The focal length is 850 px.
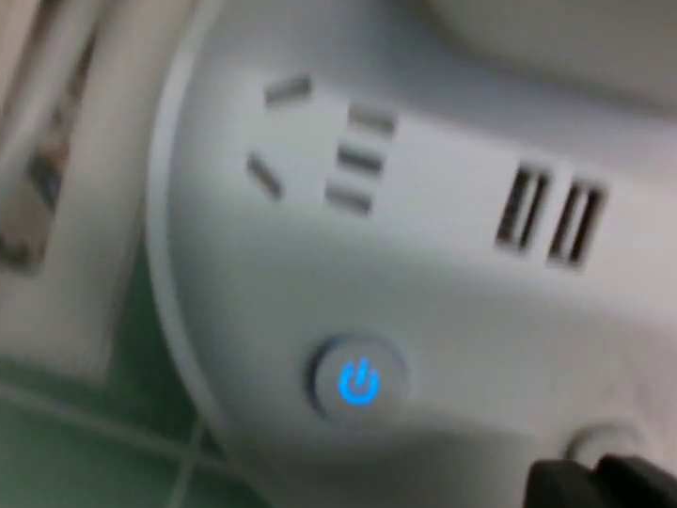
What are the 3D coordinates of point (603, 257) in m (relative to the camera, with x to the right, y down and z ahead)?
(0.043, 0.001, 0.142)

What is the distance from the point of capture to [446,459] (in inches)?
5.72

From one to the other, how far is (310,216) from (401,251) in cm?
1.6

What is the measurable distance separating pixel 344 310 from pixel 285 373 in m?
0.015

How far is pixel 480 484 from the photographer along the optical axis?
0.146 meters

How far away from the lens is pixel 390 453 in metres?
0.146

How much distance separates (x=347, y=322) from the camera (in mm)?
143

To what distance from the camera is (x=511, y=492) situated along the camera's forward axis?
14.6cm

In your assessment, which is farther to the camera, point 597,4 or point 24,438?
point 24,438

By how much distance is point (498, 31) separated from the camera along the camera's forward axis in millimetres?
124

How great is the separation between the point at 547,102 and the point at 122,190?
0.268ft

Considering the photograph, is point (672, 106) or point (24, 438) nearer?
point (672, 106)

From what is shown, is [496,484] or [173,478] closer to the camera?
[496,484]

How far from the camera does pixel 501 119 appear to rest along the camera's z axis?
0.141 metres

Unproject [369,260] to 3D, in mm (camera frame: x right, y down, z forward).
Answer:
(5, 1, 142)

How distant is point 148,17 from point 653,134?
0.306 feet

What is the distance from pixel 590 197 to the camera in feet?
0.463

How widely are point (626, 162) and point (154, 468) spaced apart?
10.9 cm

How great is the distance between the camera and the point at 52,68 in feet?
0.475

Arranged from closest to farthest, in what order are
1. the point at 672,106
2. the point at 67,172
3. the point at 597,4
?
the point at 597,4 < the point at 672,106 < the point at 67,172

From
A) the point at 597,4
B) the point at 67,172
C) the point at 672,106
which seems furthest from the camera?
the point at 67,172

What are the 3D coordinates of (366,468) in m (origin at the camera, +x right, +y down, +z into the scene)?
(0.005, 0.037, 0.146)

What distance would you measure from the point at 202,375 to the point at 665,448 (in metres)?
0.078
